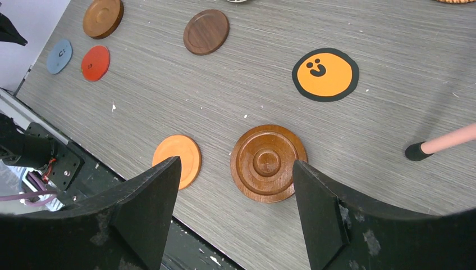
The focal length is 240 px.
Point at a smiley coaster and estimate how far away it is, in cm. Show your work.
Pixel: (326, 70)
Opposite edges: (292, 75), (358, 75)
Apparent size = 358 - 292 = 66 px
Actual size ≈ 9.1 cm
Distance = focal length * actual size / apparent size = 240 * 9.1 / 66 = 33.1 cm
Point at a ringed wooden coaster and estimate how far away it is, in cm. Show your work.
Pixel: (268, 148)
Opposite edges: (252, 198), (281, 126)
Apparent size = sqrt((281 - 252)^2 + (198 - 126)^2) = 78 px
Actual size ≈ 10.8 cm
Distance = focal length * actual size / apparent size = 240 * 10.8 / 78 = 33.2 cm
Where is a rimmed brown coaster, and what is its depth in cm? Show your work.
Pixel: (207, 28)
Opposite edges: (188, 50), (224, 14)
Apparent size = sqrt((224 - 188)^2 + (50 - 14)^2) = 51 px
Actual size ≈ 8.9 cm
Distance = focal length * actual size / apparent size = 240 * 8.9 / 51 = 41.9 cm
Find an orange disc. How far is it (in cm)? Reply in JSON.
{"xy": [179, 145], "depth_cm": 39.7}
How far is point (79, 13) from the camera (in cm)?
58.4
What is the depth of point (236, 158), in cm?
35.5
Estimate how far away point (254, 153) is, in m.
0.349
